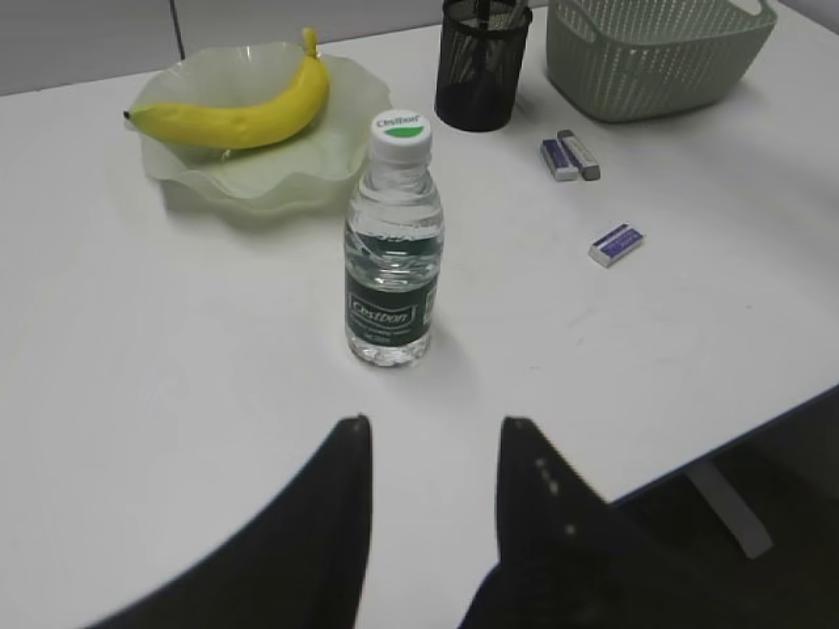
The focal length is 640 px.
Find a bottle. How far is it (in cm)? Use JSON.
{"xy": [393, 249], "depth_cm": 35.4}
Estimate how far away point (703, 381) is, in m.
0.443
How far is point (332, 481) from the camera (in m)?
0.092
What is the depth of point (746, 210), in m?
0.570
